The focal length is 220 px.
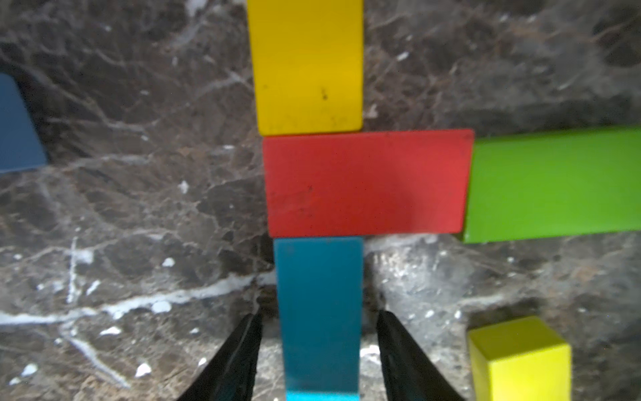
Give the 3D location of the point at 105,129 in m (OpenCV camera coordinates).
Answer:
(-0.073, -0.021, 0.078)

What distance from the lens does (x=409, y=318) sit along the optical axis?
94 millimetres

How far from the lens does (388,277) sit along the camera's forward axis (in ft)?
0.296

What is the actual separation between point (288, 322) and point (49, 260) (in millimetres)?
101

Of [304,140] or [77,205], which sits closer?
[304,140]

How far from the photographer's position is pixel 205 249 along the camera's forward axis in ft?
0.291

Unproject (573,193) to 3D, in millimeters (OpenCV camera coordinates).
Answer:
(75, 0, 65)

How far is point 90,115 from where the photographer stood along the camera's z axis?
7.7 cm

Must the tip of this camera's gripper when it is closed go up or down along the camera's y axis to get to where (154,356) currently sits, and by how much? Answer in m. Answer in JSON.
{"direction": "down", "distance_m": 0.018}

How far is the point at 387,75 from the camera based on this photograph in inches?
2.85

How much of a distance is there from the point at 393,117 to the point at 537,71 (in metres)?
0.047

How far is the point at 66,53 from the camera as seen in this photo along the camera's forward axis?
0.073 m

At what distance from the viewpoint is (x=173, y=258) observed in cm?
9.0

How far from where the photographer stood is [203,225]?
86mm

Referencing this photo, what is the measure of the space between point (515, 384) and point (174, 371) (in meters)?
0.141

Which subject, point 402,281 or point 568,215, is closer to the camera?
point 568,215

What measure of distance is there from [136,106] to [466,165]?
0.106 metres

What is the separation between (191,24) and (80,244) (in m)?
0.090

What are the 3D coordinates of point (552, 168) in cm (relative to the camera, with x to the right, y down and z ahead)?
(6.8, -0.7, 6.4)

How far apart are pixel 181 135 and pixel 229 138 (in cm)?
1.7

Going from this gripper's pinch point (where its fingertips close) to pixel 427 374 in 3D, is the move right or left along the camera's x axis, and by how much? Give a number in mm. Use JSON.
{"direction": "right", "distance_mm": 31}

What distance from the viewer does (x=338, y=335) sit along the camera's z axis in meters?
0.078

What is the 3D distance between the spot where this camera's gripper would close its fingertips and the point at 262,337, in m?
0.025

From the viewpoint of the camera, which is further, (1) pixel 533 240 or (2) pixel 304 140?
(1) pixel 533 240

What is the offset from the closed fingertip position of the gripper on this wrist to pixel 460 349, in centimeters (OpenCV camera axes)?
(6.3, 1.2, 0.2)
